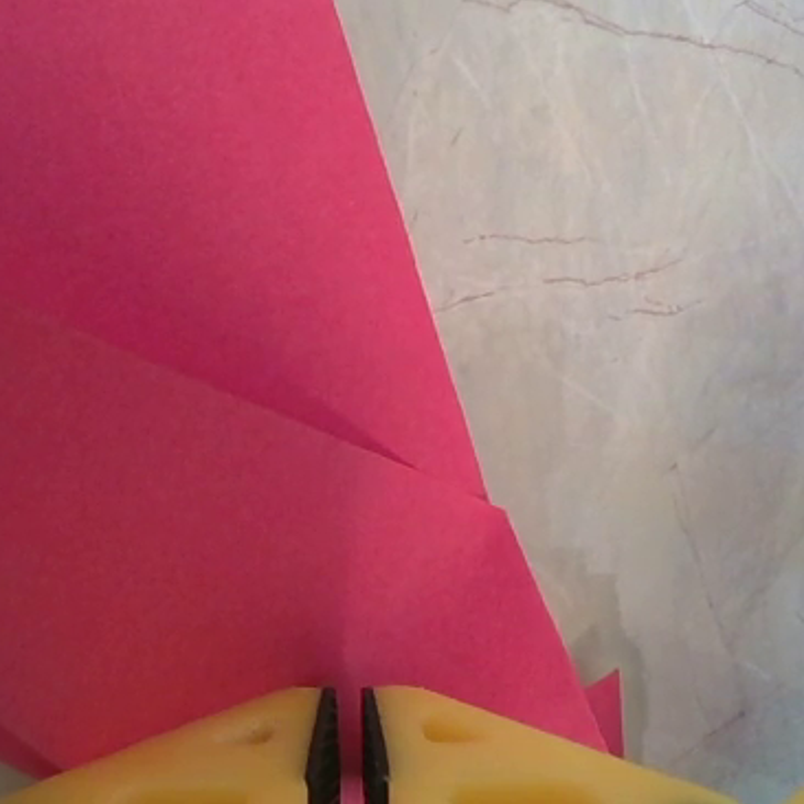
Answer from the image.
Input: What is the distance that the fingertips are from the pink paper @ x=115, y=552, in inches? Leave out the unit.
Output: 1.4
